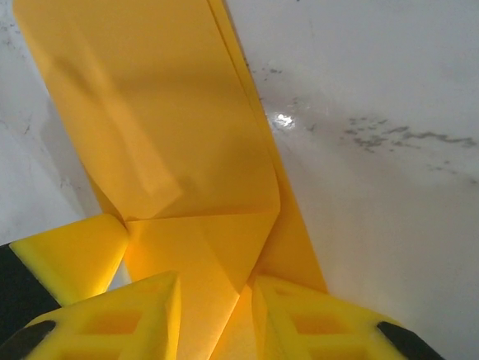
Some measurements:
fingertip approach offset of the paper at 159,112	0.03 m
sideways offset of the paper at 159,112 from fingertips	left 0.02 m
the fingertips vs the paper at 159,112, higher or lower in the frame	lower
